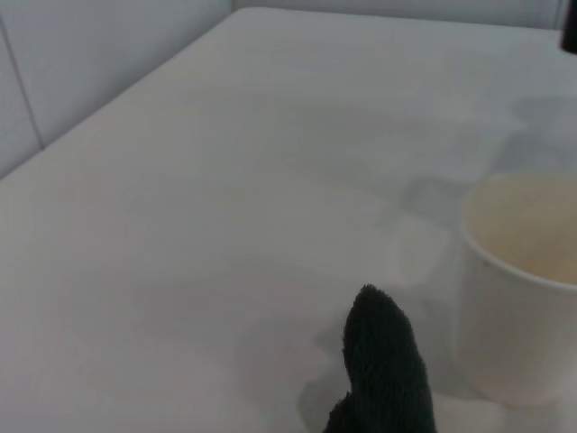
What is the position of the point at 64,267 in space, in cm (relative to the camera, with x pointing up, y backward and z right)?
(-2.8, -32.1, -12.6)

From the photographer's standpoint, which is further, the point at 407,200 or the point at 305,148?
the point at 305,148

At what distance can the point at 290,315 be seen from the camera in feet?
0.943

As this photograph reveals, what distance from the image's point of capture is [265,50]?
0.598m

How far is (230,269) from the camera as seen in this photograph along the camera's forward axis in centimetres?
31.7

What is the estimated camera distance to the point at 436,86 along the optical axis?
1.682 feet

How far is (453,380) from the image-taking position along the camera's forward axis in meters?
0.254

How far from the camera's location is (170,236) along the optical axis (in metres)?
0.342

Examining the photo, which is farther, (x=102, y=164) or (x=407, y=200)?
(x=102, y=164)

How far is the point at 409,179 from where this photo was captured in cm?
38.9

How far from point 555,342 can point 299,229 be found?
171 millimetres

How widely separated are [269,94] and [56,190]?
8.37 inches

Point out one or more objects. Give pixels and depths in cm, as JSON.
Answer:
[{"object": "wall", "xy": [100, 45], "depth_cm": 48.7}]

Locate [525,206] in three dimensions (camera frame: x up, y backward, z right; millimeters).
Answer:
(5, -239, 105)

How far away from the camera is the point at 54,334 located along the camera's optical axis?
0.920ft

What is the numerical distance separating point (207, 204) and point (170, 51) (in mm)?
301

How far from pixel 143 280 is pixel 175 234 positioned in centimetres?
4.3

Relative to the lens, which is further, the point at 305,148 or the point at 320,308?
the point at 305,148
